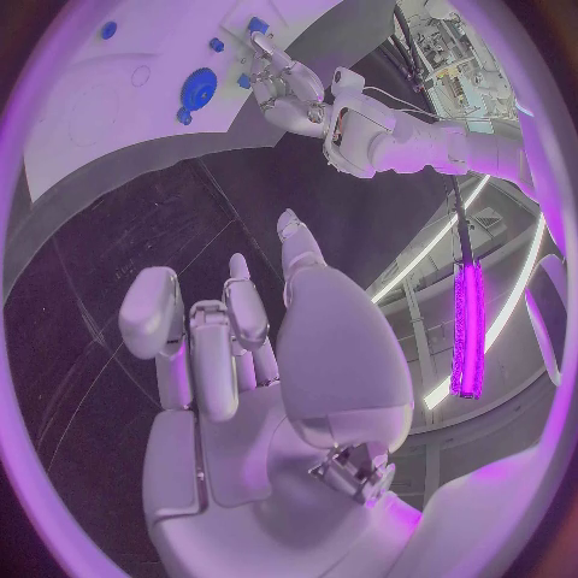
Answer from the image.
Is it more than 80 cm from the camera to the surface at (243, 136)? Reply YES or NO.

NO

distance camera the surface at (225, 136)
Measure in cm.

32.8 cm or so.

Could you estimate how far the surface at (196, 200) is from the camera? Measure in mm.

739 mm from the camera.

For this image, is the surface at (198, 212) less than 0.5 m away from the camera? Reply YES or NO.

NO

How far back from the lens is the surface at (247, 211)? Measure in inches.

The depth is 35.8 in.

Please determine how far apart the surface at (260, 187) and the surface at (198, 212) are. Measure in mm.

Best guess: 371 mm.

